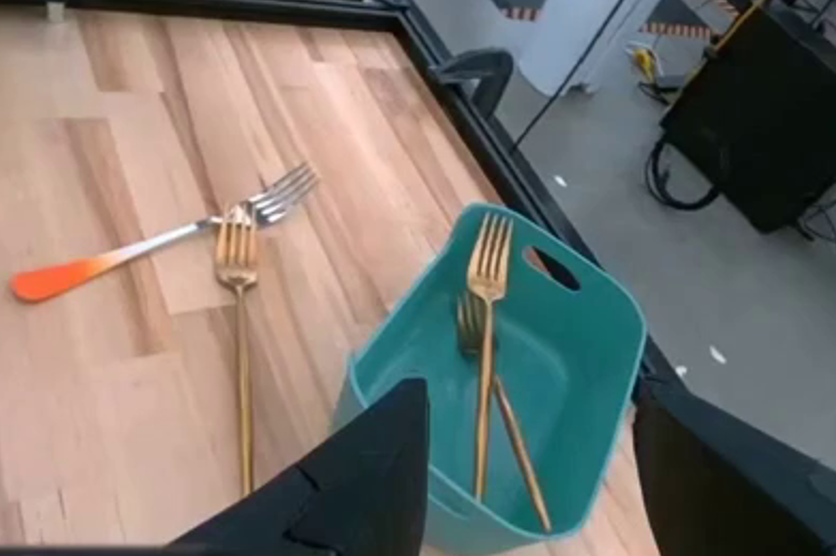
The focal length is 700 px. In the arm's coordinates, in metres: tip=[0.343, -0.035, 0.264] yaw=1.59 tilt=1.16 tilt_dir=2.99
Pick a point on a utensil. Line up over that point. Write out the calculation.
Utensil: pixel (39, 283)
Where the gripper would land: below the image
Error right in the image ≈ -0.169 m
Error up in the image ≈ 0.207 m
Image right, in the arm's axes = (cos(yaw), sin(yaw)) = (cos(1.59), sin(1.59)) = (-0.019, 1.000)
Image up, in the arm's axes = (-sin(yaw), cos(yaw)) = (-1.000, -0.019)
Move = error right × image right + error up × image up = -0.169 × (-0.019, 1.000) + 0.207 × (-1.000, -0.019) = (-0.204, -0.173) m
Target = tip + move = (0.343, -0.035) + (-0.204, -0.173) = (0.139, -0.208) m
Length of the move = √((-0.204)² + (-0.173)²) = 0.267 m
Lined up to begin with (within 0.02 m)? 0.267 ≥ 0.02, so no
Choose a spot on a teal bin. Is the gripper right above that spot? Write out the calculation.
Teal bin: pixel (571, 323)
Where the gripper would land: below the image
Error right in the image ≈ 0.157 m
Error up in the image ≈ 0.260 m
Image right, in the arm's axes = (cos(yaw), sin(yaw)) = (cos(1.59), sin(1.59)) = (-0.019, 1.000)
Image up, in the arm's axes = (-sin(yaw), cos(yaw)) = (-1.000, -0.019)
Move = error right × image right + error up × image up = 0.157 × (-0.019, 1.000) + 0.260 × (-1.000, -0.019) = (-0.263, 0.152) m
Target = tip + move = (0.343, -0.035) + (-0.263, 0.152) = (0.080, 0.117) m
Length of the move = √((-0.263)² + 0.152²) = 0.304 m
Lined up (within 0.02 m)? 0.304 ≥ 0.02, so no
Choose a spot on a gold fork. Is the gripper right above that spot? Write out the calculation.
Gold fork: pixel (234, 255)
Where the gripper would land: below the image
Error right in the image ≈ -0.075 m
Error up in the image ≈ 0.266 m
Image right, in the arm's axes = (cos(yaw), sin(yaw)) = (cos(1.59), sin(1.59)) = (-0.019, 1.000)
Image up, in the arm's axes = (-sin(yaw), cos(yaw)) = (-1.000, -0.019)
Move = error right × image right + error up × image up = -0.075 × (-0.019, 1.000) + 0.266 × (-1.000, -0.019) = (-0.265, -0.080) m
Target = tip + move = (0.343, -0.035) + (-0.265, -0.080) = (0.078, -0.115) m
Length of the move = √((-0.265)² + (-0.080)²) = 0.277 m
Lined up (within 0.02 m)? 0.277 ≥ 0.02, so no
